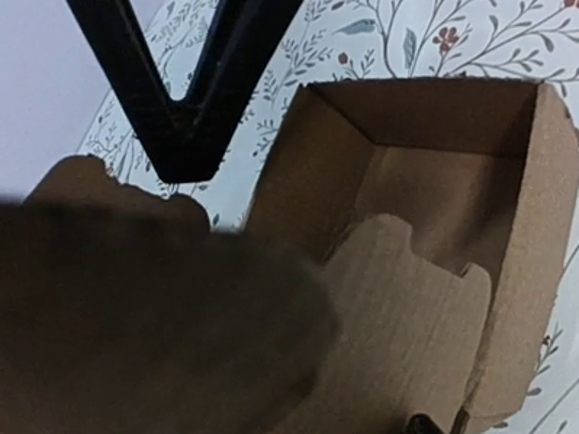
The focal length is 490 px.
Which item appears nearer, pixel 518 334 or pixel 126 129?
pixel 518 334

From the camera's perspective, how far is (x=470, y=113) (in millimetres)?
179

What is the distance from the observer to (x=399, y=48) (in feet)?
0.863

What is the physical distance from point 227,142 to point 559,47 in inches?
6.65

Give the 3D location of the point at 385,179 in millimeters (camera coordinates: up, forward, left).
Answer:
(17, 224, -44)

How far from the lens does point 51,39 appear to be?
1.484 feet

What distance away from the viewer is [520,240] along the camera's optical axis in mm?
128

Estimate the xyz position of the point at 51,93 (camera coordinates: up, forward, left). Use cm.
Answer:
(12.8, 47.3, 25.2)

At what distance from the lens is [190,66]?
0.407 metres

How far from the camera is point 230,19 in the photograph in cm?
12.9

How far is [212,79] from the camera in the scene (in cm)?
12.1

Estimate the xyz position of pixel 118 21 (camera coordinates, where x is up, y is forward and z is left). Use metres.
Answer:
(0.043, 0.100, 0.038)

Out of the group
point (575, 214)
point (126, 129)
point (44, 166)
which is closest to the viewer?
point (575, 214)

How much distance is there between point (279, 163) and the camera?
0.196 meters

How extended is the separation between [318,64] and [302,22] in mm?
50

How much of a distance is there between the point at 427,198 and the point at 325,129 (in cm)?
5.5

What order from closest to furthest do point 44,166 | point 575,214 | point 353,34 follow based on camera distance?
point 575,214
point 353,34
point 44,166

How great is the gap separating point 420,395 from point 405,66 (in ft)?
0.659

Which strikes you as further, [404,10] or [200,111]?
[404,10]

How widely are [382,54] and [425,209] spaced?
0.344 ft

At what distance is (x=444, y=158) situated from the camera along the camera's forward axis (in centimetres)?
21.6

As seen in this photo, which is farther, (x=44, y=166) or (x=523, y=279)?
(x=44, y=166)

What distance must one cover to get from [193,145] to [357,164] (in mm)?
106
